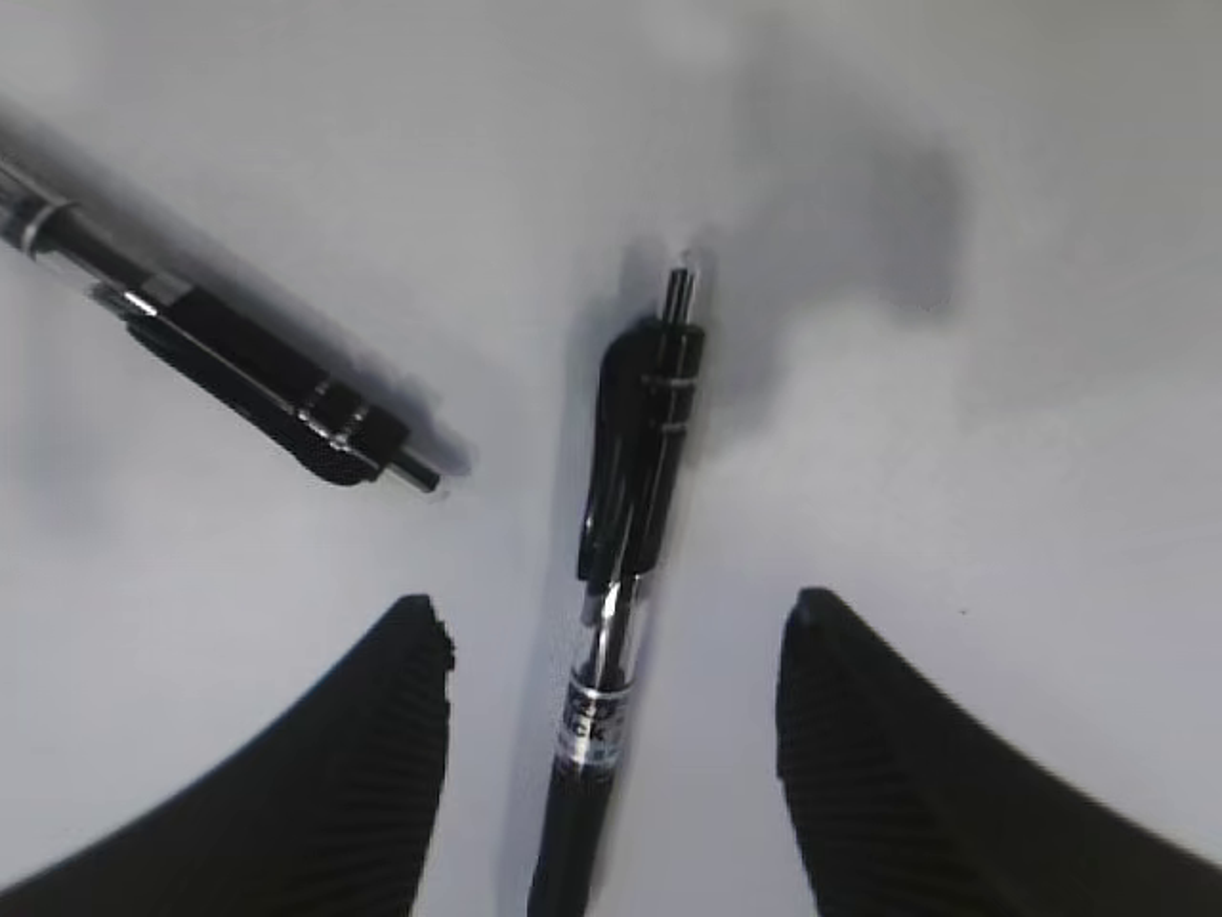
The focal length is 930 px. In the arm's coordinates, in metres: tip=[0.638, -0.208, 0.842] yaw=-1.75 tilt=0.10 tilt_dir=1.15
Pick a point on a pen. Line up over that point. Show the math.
Pen: at (346, 438)
Going straight down, the gripper lands at: (624, 487)
Gap right in the image ≈ -0.047 m
Gap up in the image ≈ 0.007 m
Image right, in the arm's axes = (cos(yaw), sin(yaw)) = (cos(-1.75), sin(-1.75)) = (-0.178, -0.984)
Image up, in the arm's axes = (-sin(yaw), cos(yaw)) = (0.984, -0.178)
Move = gap right * image right + gap up * image up = -0.047 * (-0.178, -0.984) + 0.007 * (0.984, -0.178) = (0.015, 0.045) m
New position = tip + move = (0.638, -0.208) + (0.015, 0.045) = (0.653, -0.163) m
Distance to move = sqrt(0.015^2 + 0.045^2) = 0.047 m
Lined up before moving (within 0.02 m)? 0.047 >= 0.02, so no
